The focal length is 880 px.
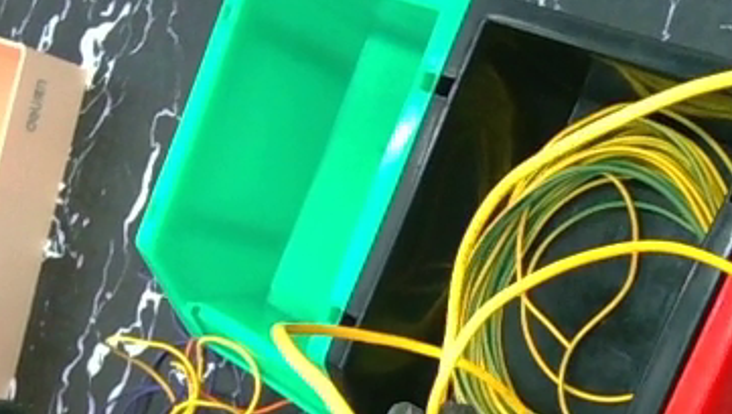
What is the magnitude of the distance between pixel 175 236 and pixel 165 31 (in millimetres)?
192

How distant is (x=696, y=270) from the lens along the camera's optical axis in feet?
0.787

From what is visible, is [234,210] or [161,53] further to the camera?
[161,53]

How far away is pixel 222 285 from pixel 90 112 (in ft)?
0.681

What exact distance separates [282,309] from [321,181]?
0.065m

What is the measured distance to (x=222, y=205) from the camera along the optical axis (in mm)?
406

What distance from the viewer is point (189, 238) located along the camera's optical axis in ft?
1.311

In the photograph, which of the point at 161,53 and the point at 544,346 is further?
the point at 161,53

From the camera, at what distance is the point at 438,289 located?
1.096ft

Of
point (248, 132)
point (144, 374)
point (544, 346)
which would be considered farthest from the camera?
point (144, 374)

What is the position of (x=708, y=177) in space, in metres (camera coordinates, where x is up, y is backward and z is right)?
(0.011, -0.308, 0.124)

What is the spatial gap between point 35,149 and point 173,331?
0.515 feet

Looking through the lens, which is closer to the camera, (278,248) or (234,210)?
(234,210)

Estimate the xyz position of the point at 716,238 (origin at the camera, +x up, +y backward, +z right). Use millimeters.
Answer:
(-8, -238, 99)

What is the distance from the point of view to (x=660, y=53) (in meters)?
0.261

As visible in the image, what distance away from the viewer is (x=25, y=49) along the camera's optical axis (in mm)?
554

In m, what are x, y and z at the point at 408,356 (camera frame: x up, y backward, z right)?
(-0.057, -0.334, 0.017)

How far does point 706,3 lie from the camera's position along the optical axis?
13.29 inches

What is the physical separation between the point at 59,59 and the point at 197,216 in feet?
0.737

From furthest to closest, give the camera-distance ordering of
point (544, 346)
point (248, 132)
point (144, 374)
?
point (144, 374)
point (248, 132)
point (544, 346)

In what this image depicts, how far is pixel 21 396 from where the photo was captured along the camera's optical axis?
0.568 metres

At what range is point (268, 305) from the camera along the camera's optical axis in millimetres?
439

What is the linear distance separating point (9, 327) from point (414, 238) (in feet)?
1.175
